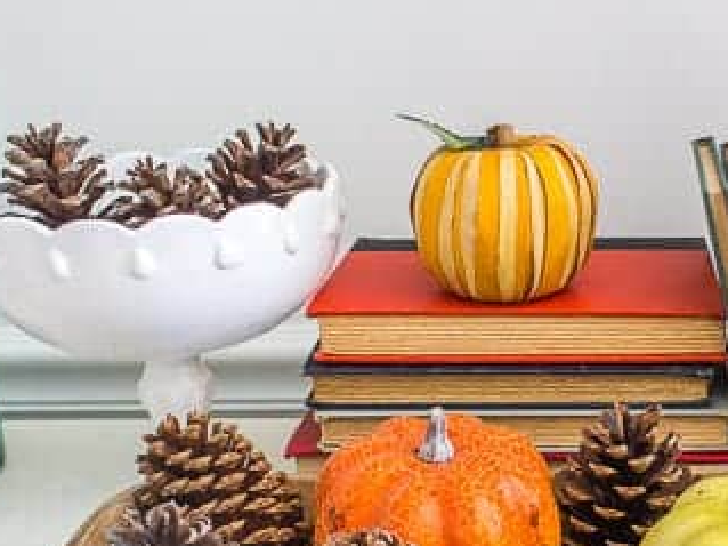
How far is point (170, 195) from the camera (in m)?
0.656
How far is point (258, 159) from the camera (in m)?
0.697
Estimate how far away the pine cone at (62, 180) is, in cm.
64.5
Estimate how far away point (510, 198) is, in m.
0.698
